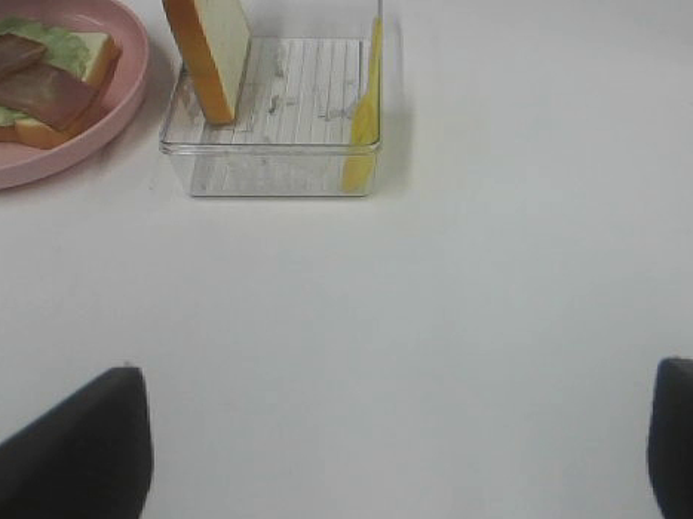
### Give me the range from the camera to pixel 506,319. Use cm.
40.6 centimeters

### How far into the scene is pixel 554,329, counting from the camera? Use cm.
40.1 centimeters

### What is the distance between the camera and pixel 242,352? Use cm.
40.1 centimeters

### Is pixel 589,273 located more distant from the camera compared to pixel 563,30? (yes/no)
No

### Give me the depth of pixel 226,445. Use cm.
36.9 centimeters

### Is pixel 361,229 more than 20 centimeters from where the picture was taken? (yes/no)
Yes

